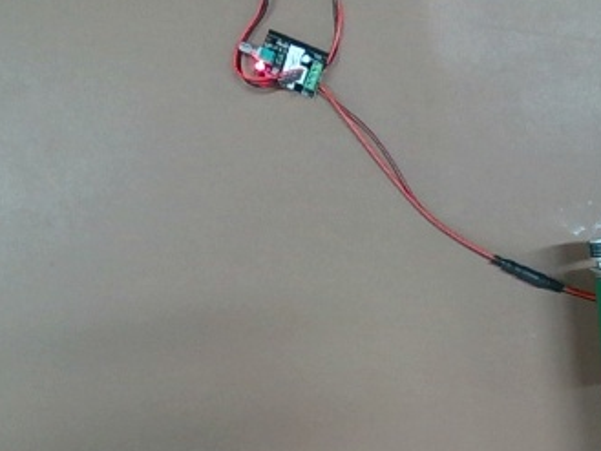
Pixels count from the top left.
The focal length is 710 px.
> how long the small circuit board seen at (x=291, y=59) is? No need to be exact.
5 cm
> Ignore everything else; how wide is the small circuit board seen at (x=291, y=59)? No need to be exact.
3 cm
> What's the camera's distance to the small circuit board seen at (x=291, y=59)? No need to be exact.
53 cm
